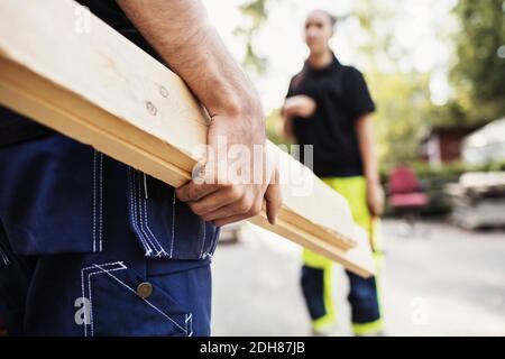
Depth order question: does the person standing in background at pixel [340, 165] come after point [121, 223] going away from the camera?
Yes

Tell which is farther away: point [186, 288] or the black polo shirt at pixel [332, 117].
The black polo shirt at pixel [332, 117], by depth.

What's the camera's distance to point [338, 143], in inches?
That's 137.7 inches.

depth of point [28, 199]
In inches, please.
I'd say 75.3 inches.

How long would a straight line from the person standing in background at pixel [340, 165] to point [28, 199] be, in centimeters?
That's roughly 189.7 centimeters.

